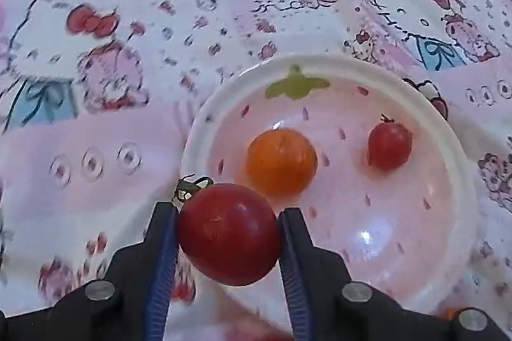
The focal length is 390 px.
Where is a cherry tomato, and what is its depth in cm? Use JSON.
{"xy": [390, 146], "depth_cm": 25.2}
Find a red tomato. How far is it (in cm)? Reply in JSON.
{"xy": [229, 241], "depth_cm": 10.9}
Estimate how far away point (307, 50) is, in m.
0.29
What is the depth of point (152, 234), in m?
0.10
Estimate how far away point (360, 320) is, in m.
0.07
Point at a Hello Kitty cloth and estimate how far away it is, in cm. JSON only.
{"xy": [109, 15], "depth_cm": 29.7}
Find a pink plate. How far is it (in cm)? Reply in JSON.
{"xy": [447, 264], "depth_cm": 20.9}
